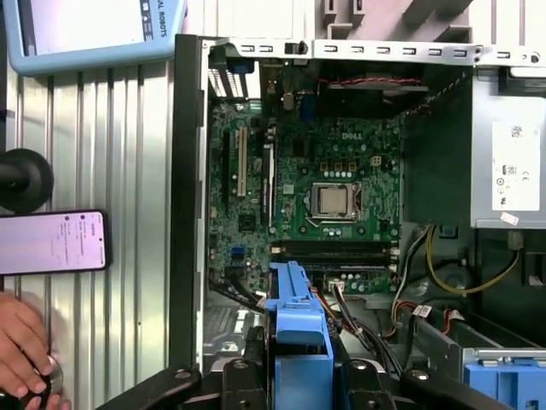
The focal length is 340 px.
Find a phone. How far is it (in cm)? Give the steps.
Pixel: (49, 243)
Opposite edges: (52, 212), (55, 271)
Size in pixels = sqrt((55 - 52)^2 + (271 - 212)^2) = 59 px
Actual size ≈ 7.6 cm
Distance = focal length * actual size / size in pixels = 340 * 7.6 / 59 = 43.8 cm
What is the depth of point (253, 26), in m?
0.45
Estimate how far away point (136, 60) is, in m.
0.41
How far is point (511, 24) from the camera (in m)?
0.46
